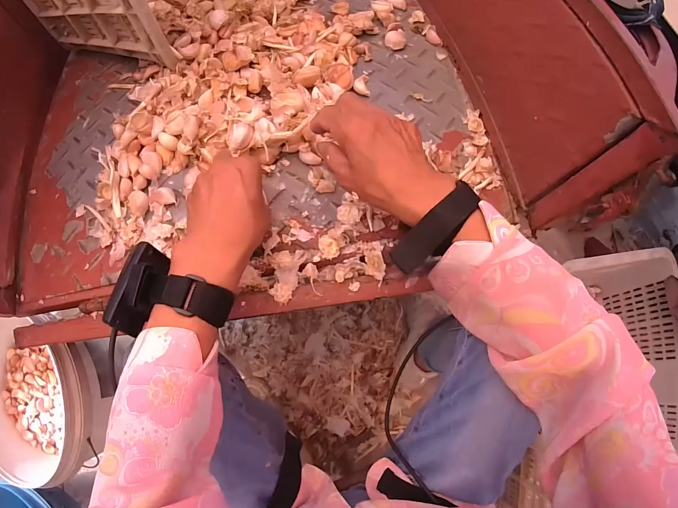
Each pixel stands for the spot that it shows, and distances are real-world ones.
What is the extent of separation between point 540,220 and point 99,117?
0.567m

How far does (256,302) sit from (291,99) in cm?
21.8

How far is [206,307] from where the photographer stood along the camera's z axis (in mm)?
224

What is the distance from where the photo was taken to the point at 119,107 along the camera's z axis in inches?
15.73

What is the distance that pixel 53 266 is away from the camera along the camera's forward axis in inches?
12.77

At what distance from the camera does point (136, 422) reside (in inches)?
6.99

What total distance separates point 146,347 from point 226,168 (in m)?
0.150

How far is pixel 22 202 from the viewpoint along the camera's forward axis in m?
0.334

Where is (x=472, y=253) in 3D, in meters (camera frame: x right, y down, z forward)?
(0.096, -0.002, 0.245)

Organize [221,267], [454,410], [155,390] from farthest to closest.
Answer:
[454,410]
[221,267]
[155,390]

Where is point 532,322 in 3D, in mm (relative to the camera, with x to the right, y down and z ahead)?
(144, 46, 232)

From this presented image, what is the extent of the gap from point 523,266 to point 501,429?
0.164 metres

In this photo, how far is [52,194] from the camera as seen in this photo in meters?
0.351

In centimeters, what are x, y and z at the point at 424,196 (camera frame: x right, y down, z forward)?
(6.3, -4.3, 25.7)

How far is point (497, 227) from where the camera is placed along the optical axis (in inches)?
9.51

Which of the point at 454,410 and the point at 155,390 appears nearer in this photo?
the point at 155,390

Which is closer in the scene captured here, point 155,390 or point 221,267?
point 155,390

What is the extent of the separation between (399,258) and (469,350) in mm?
142

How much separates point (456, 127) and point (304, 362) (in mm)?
495

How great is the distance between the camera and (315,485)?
0.376m

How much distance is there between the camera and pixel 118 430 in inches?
6.86

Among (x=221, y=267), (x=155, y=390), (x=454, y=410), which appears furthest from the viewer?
(x=454, y=410)
